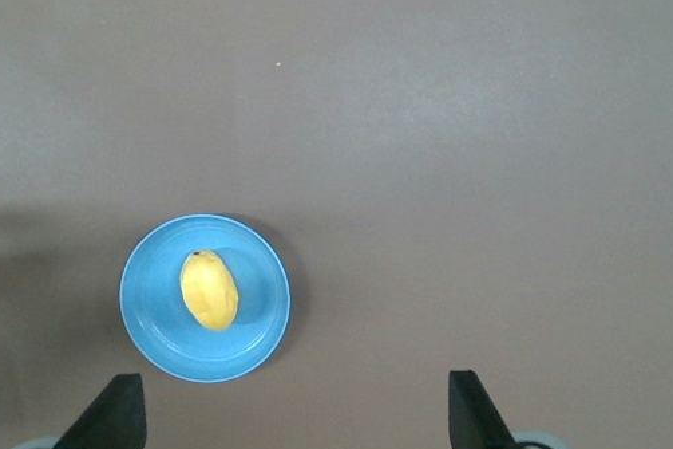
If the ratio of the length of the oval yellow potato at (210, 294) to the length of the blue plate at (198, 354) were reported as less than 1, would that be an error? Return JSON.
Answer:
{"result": "no"}
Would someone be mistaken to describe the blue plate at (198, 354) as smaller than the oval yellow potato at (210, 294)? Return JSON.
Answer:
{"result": "yes"}
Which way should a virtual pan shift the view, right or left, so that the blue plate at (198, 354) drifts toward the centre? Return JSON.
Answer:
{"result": "left"}
